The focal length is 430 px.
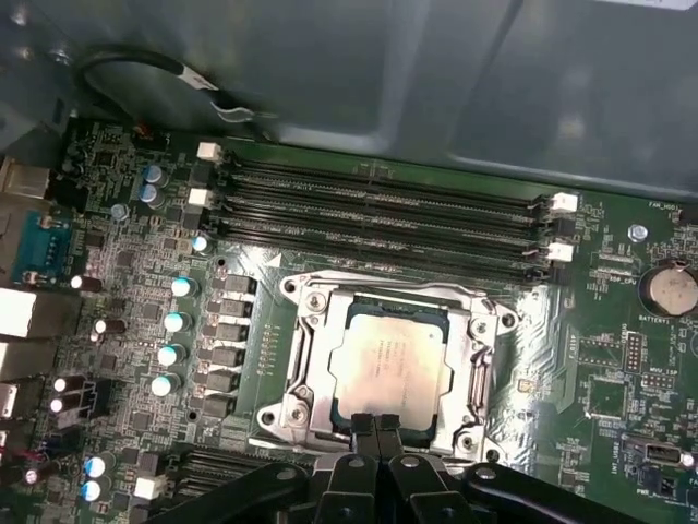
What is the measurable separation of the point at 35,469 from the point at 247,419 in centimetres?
8.4

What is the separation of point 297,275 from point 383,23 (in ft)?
0.347

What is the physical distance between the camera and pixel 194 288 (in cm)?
18.7

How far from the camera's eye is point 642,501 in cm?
17.7

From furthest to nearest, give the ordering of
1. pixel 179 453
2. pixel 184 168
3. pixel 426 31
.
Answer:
pixel 184 168 → pixel 179 453 → pixel 426 31

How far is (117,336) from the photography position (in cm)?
18.8

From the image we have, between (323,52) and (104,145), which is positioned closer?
(323,52)

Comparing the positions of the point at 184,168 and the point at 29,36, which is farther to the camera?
the point at 184,168

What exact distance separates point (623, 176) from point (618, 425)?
0.344 feet

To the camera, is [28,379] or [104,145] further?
[104,145]

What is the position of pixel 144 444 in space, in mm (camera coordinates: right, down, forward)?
(-86, 76, 182)

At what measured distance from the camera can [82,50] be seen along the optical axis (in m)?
0.150

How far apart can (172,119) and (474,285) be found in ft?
0.497

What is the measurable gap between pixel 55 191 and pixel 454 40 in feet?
0.536

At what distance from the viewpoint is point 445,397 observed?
0.176m

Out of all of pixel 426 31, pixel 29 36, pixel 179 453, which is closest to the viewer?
pixel 426 31

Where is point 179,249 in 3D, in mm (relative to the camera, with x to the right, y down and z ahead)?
(-74, -8, 192)

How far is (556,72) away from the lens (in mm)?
122

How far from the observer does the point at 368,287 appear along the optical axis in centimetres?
18.7

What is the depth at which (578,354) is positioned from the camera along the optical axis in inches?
7.27

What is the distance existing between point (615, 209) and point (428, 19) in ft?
0.440

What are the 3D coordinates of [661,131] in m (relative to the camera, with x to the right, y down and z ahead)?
(0.105, -0.045, 0.142)

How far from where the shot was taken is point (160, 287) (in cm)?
19.1
